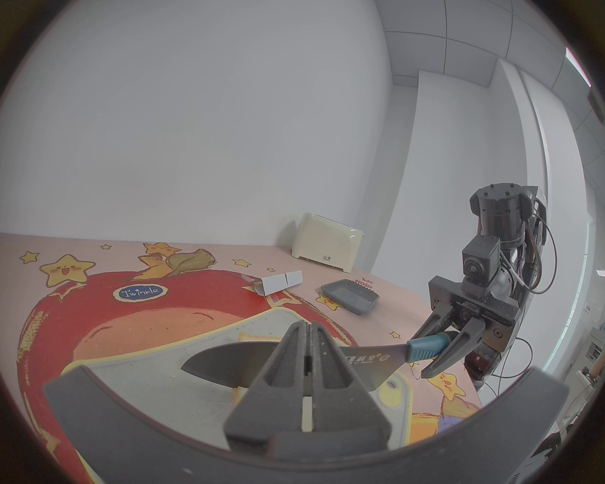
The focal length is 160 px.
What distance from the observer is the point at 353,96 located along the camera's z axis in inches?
28.61

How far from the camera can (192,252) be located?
0.994 feet

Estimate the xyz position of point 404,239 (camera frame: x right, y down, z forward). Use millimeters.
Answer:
(822, -15, 1250)

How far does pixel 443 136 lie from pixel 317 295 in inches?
69.96

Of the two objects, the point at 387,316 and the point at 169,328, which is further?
the point at 387,316

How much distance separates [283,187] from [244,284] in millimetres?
398

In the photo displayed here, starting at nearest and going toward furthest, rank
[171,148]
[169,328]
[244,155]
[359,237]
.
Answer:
1. [169,328]
2. [171,148]
3. [244,155]
4. [359,237]

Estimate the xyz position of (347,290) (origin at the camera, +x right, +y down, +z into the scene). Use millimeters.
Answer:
(104, 121, 391)

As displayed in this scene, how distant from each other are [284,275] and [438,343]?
0.820 feet

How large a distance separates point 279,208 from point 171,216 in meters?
0.35

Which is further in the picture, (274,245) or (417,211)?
(417,211)

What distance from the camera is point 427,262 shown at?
1.16 m

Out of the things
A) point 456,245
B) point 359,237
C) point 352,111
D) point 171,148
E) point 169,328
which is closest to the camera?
point 169,328

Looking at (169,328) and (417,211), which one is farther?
(417,211)

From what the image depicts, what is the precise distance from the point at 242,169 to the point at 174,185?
0.18 meters

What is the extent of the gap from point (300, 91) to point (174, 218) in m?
0.55

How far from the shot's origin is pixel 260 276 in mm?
324

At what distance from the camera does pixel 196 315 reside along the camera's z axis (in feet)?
0.51

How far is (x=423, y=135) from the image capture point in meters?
1.15

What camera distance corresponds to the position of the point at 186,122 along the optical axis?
23.7 centimetres

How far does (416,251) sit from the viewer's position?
3.945 ft

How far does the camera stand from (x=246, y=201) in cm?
45.2

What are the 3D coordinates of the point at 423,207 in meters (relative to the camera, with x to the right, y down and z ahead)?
(0.979, -0.282, 1.176)
